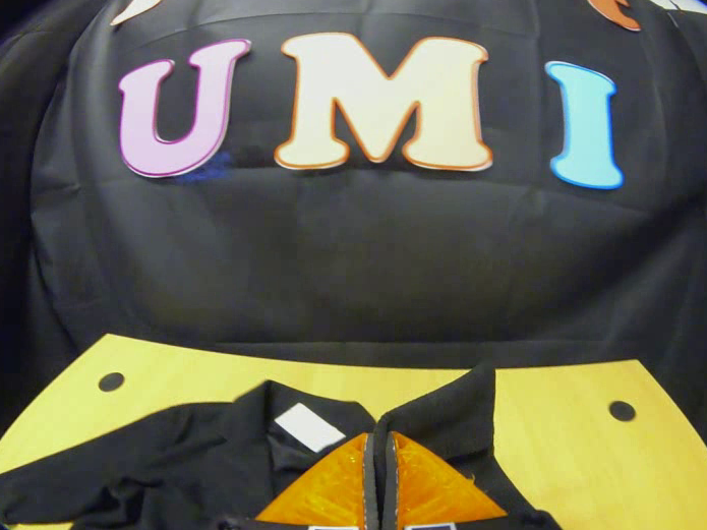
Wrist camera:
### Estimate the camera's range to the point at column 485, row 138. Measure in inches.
19.4in

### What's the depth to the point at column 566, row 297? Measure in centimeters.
57.9cm

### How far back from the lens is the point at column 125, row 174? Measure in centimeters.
52.4cm

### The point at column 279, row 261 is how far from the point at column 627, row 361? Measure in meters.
0.677m

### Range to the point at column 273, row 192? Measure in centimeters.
53.5cm

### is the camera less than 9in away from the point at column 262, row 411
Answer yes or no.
no

